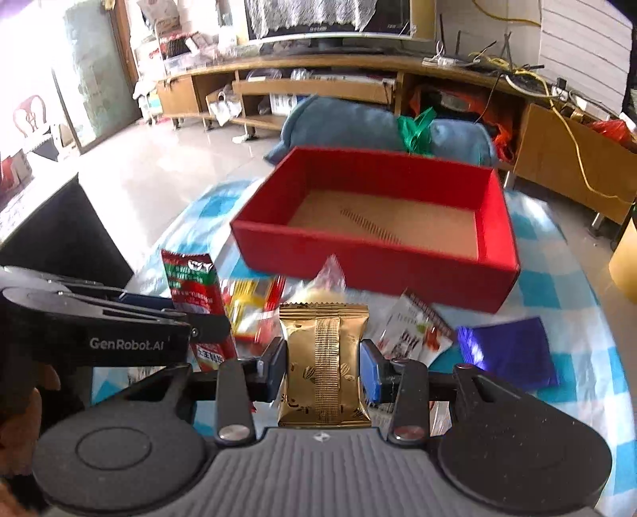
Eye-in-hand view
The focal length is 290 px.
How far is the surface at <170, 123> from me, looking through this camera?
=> 1742 mm
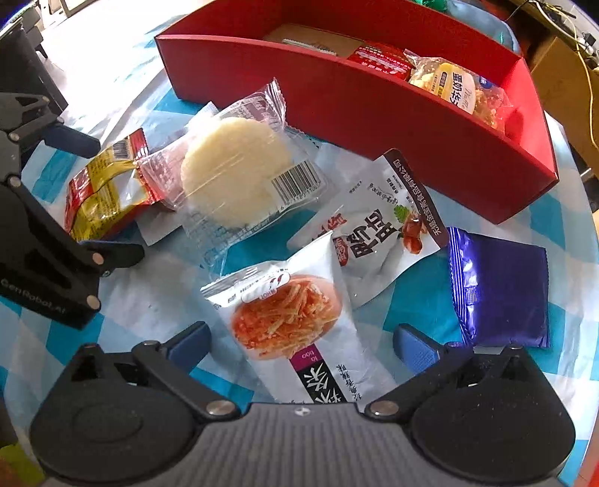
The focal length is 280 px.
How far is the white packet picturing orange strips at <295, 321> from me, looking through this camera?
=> 122 mm
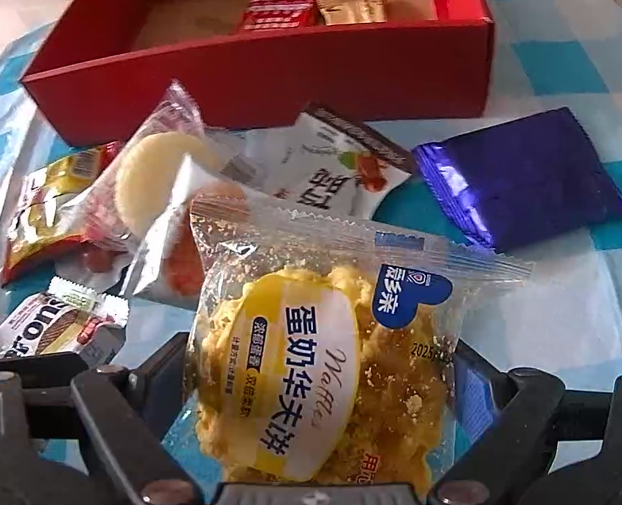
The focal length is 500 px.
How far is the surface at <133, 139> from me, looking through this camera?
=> 235 mm
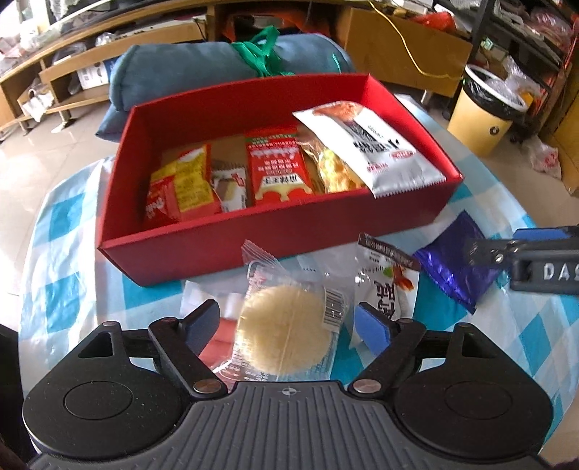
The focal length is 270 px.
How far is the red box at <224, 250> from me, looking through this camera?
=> 188 mm
